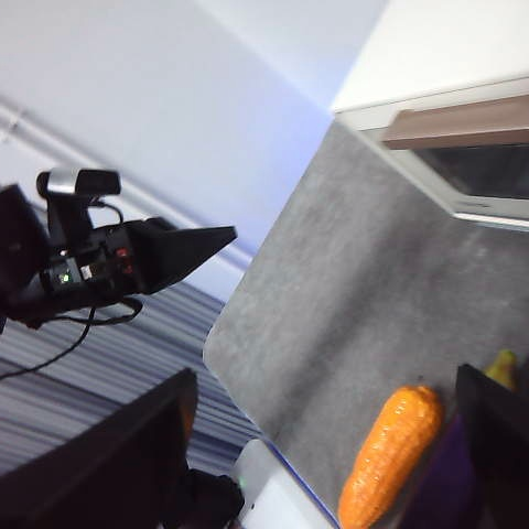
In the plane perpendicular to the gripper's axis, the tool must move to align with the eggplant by 90 millimetres to the right and 192 millimetres down.
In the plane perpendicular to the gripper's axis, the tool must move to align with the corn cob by 56 millimetres to the right and 217 millimetres down.
